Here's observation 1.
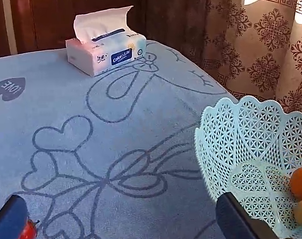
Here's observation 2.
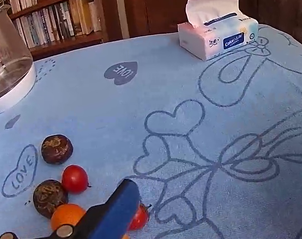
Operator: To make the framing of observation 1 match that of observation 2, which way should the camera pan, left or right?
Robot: left
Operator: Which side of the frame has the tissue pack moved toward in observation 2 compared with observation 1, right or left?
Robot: right
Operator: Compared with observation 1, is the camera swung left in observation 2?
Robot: yes
